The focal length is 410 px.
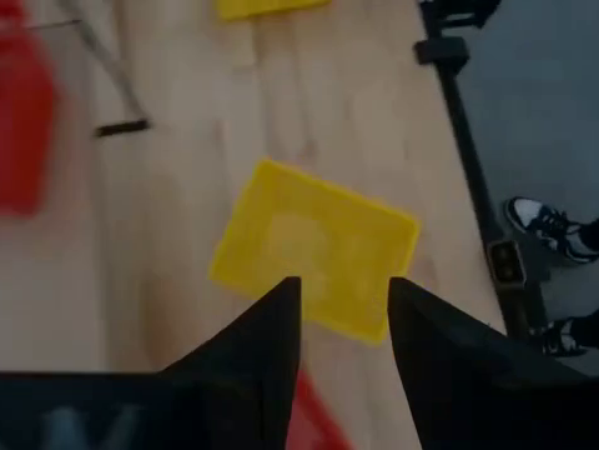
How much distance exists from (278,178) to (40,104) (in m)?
0.187

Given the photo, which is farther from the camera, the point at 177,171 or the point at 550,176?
the point at 550,176

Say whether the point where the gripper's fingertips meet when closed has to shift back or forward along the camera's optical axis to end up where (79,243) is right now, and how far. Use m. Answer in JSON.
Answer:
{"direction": "forward", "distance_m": 0.132}

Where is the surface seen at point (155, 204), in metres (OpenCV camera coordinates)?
(-0.140, -0.020, 0.398)

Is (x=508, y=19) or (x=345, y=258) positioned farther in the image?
(x=508, y=19)

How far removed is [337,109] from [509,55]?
1283 millimetres

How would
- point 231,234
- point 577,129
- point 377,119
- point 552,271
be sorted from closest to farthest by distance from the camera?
point 231,234 → point 377,119 → point 552,271 → point 577,129

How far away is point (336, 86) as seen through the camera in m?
0.437

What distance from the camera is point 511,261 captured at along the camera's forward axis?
362 millimetres

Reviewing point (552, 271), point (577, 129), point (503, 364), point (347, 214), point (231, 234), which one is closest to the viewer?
point (503, 364)

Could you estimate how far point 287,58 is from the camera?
1.451 feet

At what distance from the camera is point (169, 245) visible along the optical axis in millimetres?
390

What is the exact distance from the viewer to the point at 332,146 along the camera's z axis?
0.421m

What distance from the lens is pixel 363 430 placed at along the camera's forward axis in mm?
359

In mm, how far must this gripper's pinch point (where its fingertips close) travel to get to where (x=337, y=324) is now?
229

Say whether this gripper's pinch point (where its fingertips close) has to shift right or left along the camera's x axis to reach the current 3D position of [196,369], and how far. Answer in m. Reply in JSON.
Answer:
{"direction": "left", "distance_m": 0.029}

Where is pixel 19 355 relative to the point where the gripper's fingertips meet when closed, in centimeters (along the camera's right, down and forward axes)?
(-16.9, 5.2, 11.7)

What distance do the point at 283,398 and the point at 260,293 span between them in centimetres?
26.7

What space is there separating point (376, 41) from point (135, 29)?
0.866 feet

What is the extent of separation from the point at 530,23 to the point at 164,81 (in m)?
1.520

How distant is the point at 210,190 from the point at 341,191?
0.135 m

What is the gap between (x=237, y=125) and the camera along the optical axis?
42.1 cm

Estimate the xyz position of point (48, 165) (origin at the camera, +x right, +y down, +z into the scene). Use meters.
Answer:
(-0.152, -0.036, 0.249)

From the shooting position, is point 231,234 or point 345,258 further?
point 345,258

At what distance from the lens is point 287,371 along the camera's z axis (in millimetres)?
80

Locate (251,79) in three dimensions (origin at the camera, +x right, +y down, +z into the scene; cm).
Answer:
(-5.1, -15.5, 43.5)

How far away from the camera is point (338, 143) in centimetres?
42.2
